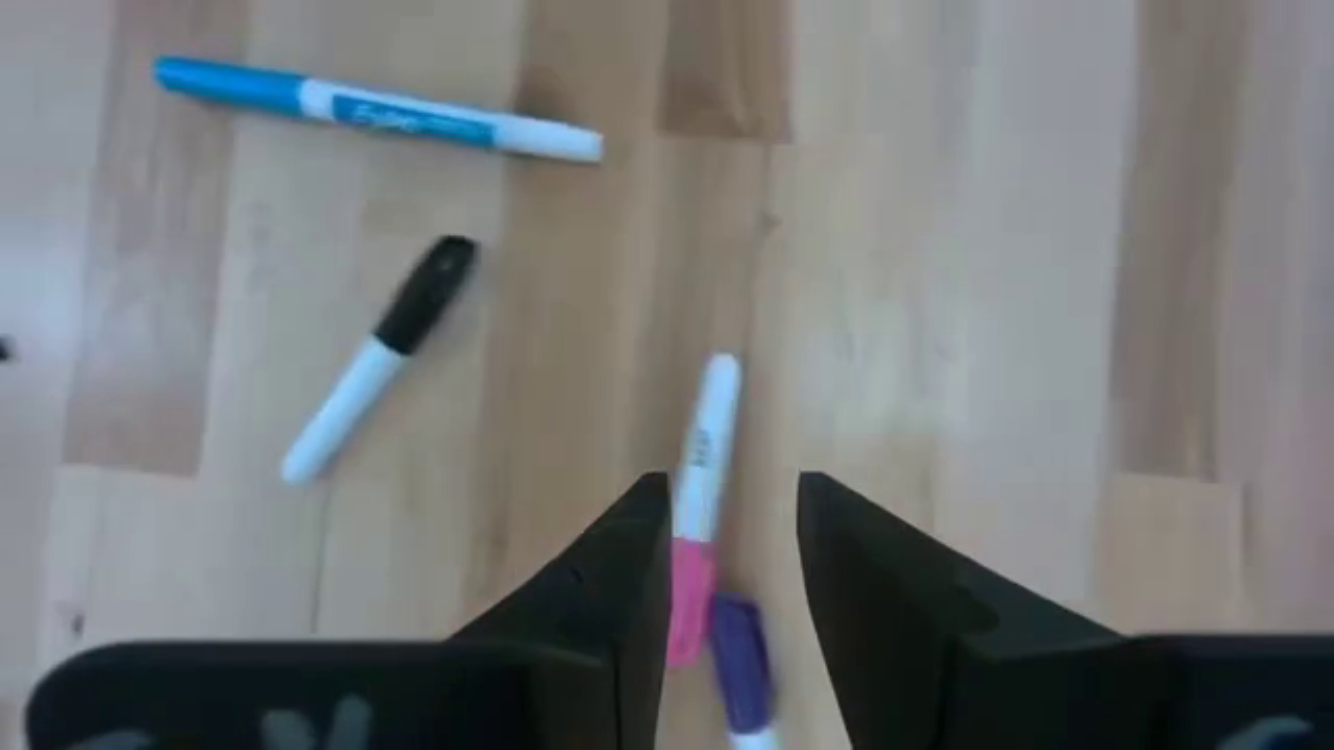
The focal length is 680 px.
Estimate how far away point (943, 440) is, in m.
0.188
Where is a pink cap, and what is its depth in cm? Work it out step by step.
Location: (693, 553)
Opposite edges: (689, 664), (694, 543)
Size in the image = √((694 - 689)² + (664 - 543)²) = 121 px
Actual size ≈ 3.3 cm
Distance = focal length · actual size / size in the image = 680 · 3.3 / 121 = 18.5 cm
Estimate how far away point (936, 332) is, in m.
0.189
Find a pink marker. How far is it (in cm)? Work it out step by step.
Location: (701, 476)
Opposite edges: (677, 666), (718, 354)
Size in the image = √((718 - 677)² + (666 - 354)²) = 315 px
Actual size ≈ 8.5 cm
Distance = focal length · actual size / size in the image = 680 · 8.5 / 315 = 18.3 cm
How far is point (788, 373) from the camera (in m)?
0.192
